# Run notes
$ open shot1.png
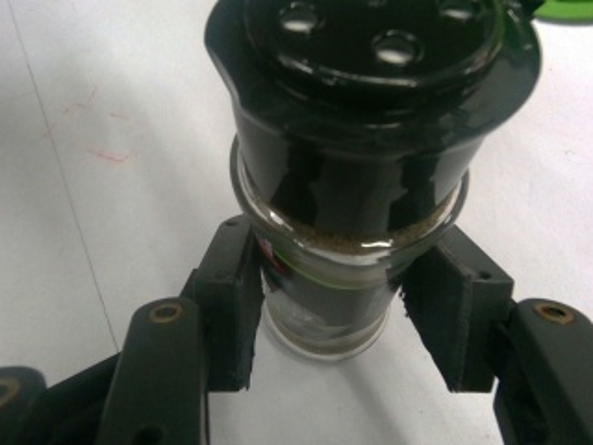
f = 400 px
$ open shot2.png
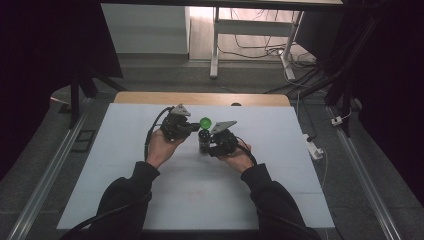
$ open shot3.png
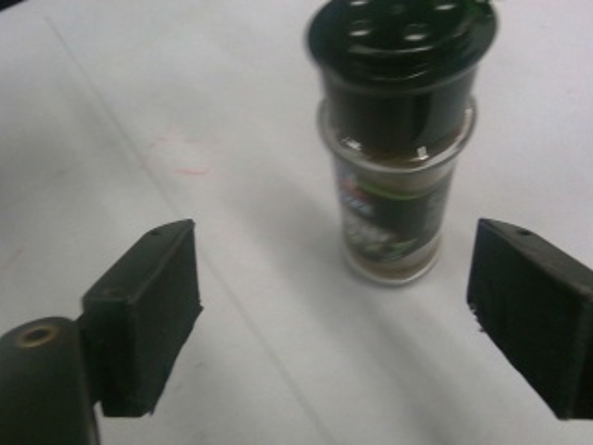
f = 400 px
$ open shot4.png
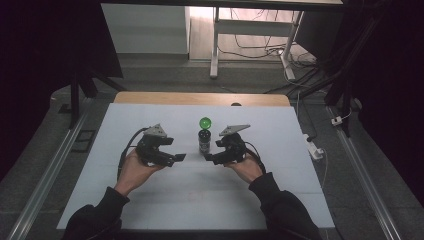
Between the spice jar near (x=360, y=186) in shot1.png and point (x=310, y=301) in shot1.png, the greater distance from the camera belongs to point (x=310, y=301) in shot1.png.
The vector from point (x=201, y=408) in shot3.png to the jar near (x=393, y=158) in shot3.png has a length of 0.115 metres.
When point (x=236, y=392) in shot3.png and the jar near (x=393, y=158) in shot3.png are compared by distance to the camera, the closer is the jar near (x=393, y=158) in shot3.png.
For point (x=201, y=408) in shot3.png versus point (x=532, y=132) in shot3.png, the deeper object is point (x=532, y=132) in shot3.png.
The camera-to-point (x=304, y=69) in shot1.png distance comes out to 0.041 metres.
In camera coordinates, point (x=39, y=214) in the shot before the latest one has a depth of 0.220 metres.
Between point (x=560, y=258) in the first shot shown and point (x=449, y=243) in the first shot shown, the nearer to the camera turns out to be point (x=449, y=243) in the first shot shown.
